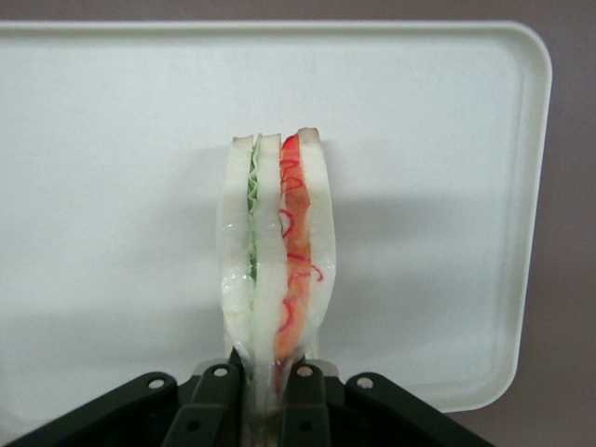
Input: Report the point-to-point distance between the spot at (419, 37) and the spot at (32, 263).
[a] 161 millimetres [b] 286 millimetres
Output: b
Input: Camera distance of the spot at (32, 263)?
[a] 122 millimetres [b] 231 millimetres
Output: b
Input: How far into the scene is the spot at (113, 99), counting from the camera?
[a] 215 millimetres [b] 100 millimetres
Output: a
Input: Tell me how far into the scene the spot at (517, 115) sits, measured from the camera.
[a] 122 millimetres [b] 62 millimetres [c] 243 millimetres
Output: c
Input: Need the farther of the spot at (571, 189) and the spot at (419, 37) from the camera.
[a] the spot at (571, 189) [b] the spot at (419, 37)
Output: a
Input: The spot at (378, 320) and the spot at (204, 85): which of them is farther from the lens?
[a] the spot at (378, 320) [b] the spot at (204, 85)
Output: a
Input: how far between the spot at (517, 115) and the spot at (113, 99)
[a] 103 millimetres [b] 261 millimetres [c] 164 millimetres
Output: b
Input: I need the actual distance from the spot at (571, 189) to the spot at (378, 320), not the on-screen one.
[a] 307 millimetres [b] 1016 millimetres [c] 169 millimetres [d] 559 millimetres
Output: c
